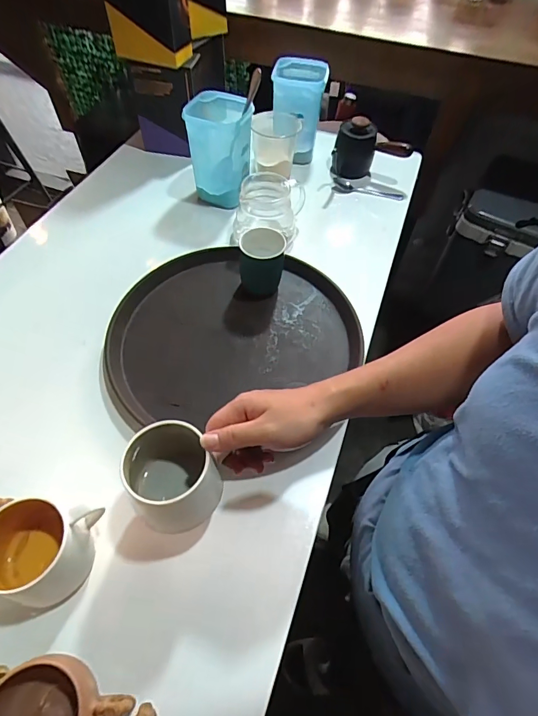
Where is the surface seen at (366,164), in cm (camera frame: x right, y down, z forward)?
(19.1, -38.0, 77.5)

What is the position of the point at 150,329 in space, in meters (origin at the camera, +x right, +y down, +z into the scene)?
(-0.169, -0.041, 0.563)

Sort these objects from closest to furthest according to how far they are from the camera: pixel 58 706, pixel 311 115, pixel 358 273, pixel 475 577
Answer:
pixel 475 577 → pixel 58 706 → pixel 311 115 → pixel 358 273

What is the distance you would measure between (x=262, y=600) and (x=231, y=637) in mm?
43

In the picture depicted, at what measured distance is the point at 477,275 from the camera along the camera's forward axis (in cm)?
101.2

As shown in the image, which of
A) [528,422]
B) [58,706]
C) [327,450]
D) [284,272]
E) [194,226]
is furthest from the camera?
[194,226]

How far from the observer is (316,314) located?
0.590 metres

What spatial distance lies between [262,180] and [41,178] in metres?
1.884

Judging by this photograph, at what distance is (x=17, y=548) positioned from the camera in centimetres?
39.6

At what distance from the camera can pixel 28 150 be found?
2.305 metres

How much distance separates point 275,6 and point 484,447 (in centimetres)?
98.1

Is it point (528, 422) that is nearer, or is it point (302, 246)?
point (528, 422)

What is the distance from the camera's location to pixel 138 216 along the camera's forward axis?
730 millimetres

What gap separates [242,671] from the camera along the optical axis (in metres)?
0.363

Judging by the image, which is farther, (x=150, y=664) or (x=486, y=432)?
(x=150, y=664)

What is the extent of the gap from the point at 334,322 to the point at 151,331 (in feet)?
0.866

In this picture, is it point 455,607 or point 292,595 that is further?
point 292,595

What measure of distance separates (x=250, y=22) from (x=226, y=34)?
0.165 ft

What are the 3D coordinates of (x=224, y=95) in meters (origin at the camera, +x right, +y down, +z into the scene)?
(-0.071, -0.424, 0.638)

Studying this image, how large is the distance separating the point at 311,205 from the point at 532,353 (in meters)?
0.625

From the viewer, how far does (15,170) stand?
6.380 feet

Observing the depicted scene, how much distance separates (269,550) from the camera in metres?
0.423

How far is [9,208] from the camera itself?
1888mm
